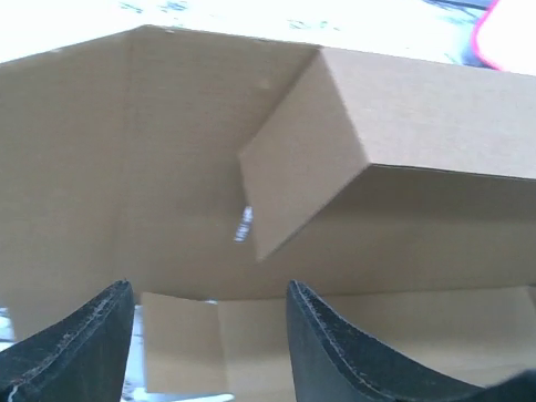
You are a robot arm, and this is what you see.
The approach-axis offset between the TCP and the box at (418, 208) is 95 mm.
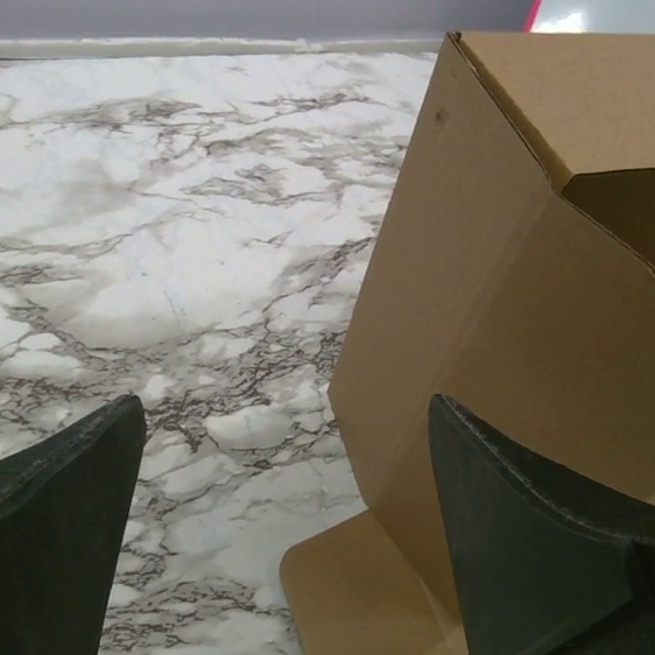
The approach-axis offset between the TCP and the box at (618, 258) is 8 mm.
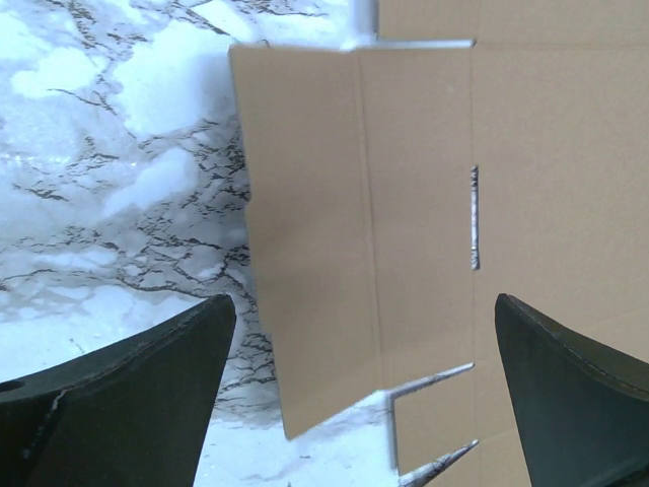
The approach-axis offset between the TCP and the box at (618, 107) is 159 mm.
